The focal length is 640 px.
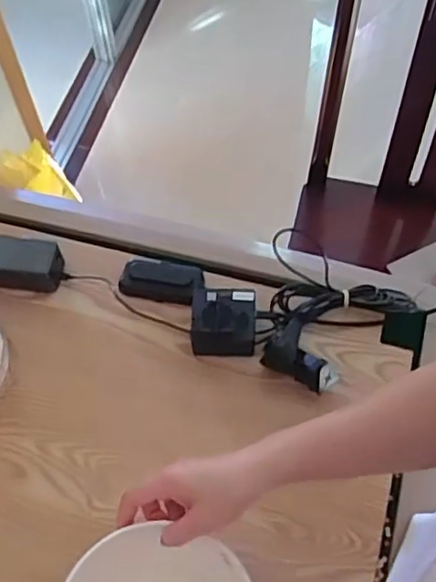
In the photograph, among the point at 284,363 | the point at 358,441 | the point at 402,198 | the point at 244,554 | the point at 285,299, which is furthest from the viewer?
the point at 402,198

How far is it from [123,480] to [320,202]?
854 mm

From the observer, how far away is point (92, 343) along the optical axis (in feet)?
2.637

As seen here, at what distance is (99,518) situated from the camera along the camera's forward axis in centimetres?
68.0

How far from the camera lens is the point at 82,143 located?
235.5 centimetres

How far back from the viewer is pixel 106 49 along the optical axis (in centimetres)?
228.4

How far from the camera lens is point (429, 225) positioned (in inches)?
54.81

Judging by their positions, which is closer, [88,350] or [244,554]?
[244,554]

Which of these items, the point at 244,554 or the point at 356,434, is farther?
the point at 244,554

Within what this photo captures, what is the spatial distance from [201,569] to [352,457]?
0.743ft

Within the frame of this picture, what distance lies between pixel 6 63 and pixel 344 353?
50.92 inches

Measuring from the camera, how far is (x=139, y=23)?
236.3 centimetres

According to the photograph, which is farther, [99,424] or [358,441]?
[99,424]

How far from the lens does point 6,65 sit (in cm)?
166.5

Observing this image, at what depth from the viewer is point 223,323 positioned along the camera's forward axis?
2.445 ft

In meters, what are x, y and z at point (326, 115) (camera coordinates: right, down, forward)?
(0.220, -0.354, 1.310)

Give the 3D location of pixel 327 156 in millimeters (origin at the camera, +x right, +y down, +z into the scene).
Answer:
(230, -282, 1359)

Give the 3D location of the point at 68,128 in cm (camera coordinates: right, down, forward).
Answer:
(-53.3, -57.8, 231.1)

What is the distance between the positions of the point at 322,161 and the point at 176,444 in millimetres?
790

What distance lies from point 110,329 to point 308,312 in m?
0.251

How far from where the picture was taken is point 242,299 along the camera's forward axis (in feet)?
2.556

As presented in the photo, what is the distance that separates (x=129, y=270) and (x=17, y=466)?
0.276 metres

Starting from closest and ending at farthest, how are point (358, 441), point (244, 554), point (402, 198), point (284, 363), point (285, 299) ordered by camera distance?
point (358, 441) → point (244, 554) → point (284, 363) → point (285, 299) → point (402, 198)
